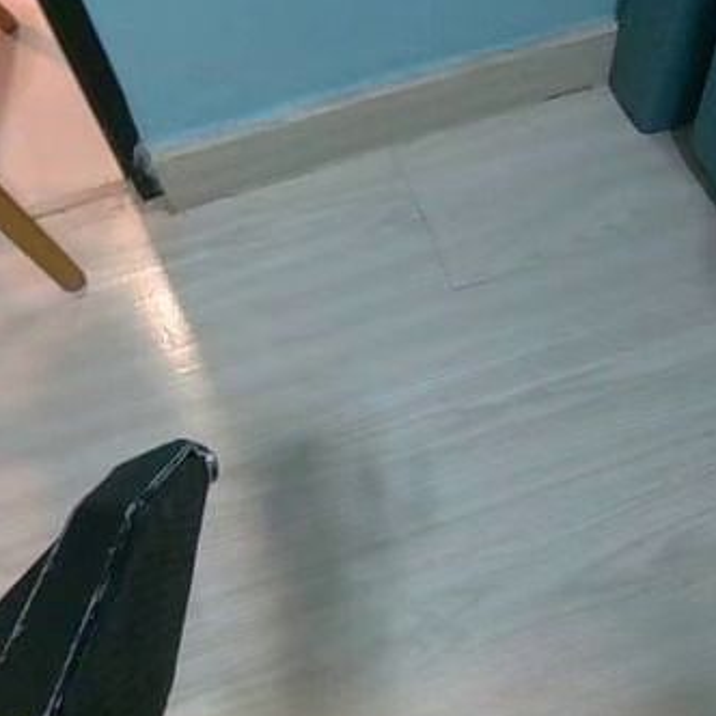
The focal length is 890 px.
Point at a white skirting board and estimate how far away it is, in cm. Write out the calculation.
Location: (264, 154)
Endpoints: (163, 183), (613, 48)
Size in the image = √((613 - 163)² + (183 - 48)²) = 470 px
Actual size ≈ 42.0 cm
Depth = focal length × actual size / size in the image = 890 × 42.0 / 470 = 79.5 cm
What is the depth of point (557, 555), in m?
0.624
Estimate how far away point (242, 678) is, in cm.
59.3
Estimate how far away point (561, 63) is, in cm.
80.2
